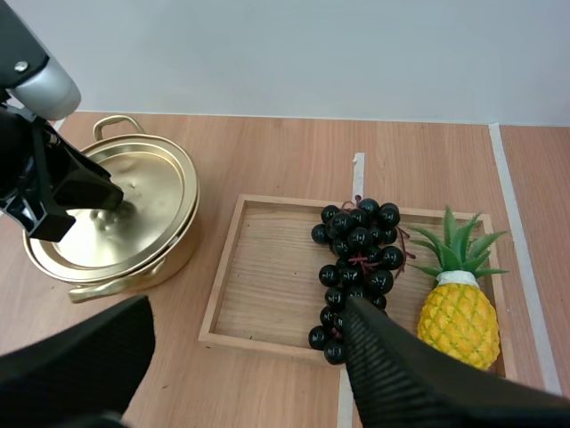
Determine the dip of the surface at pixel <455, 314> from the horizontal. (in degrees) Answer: approx. 21 deg
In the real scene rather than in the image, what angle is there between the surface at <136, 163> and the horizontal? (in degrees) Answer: approx. 5 deg
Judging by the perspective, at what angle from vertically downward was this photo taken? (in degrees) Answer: approx. 33 deg
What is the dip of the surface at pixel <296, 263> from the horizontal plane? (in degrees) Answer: approx. 0 deg
